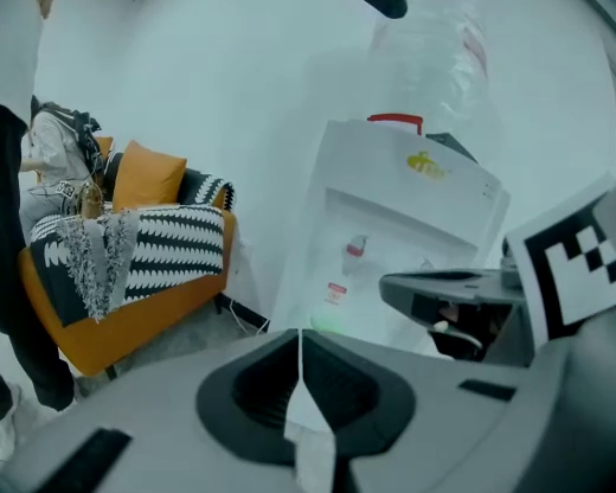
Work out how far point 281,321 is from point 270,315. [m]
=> Straight line: 0.490 metres.
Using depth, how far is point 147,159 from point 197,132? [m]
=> approx 0.254 metres
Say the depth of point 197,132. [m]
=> It's 0.646 metres away.
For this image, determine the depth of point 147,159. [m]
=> 0.564 metres from the camera.
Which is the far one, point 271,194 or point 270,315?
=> The farther one is point 270,315.
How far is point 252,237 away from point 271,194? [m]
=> About 0.190 metres.
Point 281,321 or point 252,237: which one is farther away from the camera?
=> Looks like point 252,237.
